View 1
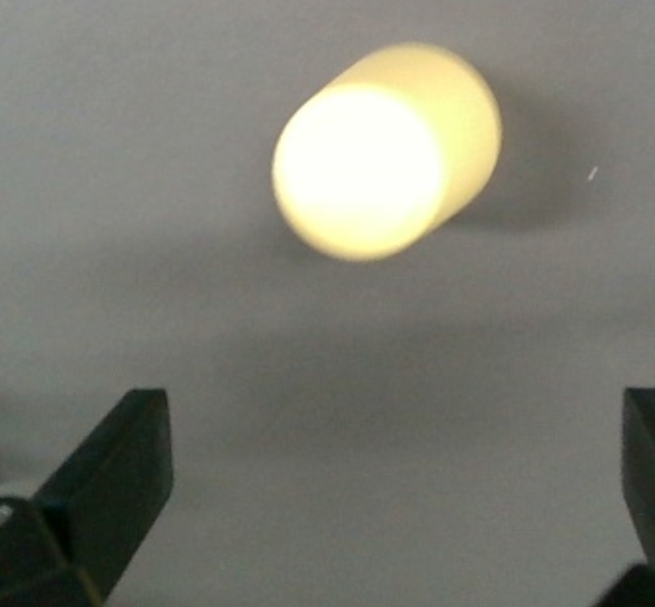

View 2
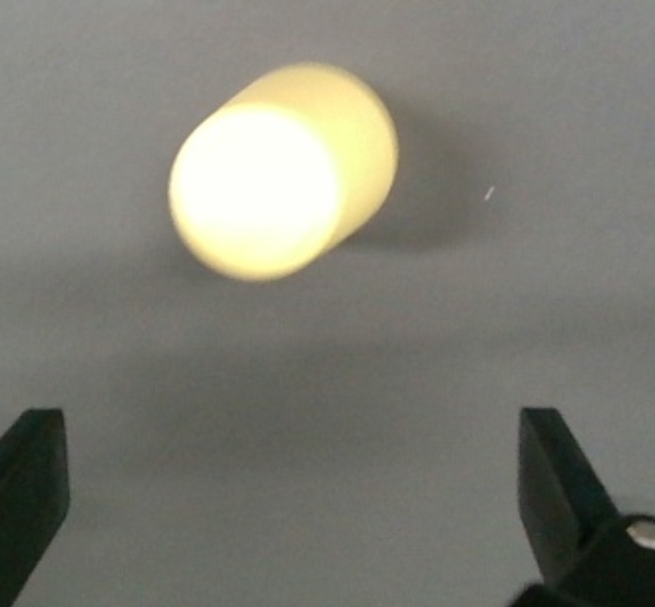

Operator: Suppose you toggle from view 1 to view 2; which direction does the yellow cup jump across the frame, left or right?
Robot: Left.
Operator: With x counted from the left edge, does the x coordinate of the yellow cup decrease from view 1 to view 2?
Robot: Yes.
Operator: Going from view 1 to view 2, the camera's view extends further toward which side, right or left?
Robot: Right.
